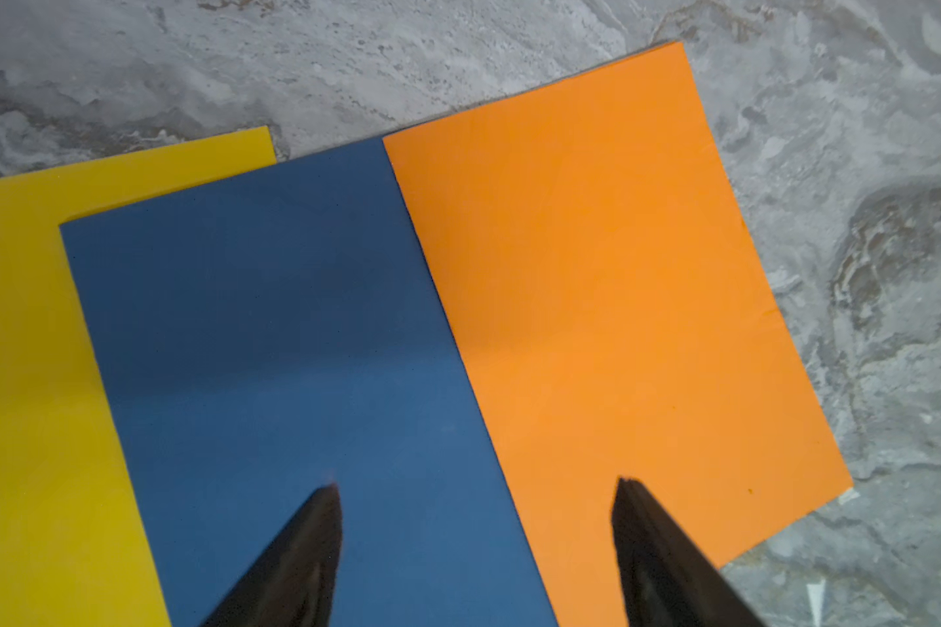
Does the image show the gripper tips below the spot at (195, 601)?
No
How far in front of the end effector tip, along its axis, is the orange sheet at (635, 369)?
8.6 cm
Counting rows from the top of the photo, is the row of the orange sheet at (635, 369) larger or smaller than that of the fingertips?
Smaller
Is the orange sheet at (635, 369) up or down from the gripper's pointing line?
Down
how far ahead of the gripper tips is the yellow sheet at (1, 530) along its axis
2.4 cm
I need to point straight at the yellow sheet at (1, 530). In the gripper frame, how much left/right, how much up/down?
Left by 15.0 cm; down by 4.7 cm
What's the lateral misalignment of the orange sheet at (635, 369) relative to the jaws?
Right by 6.8 cm
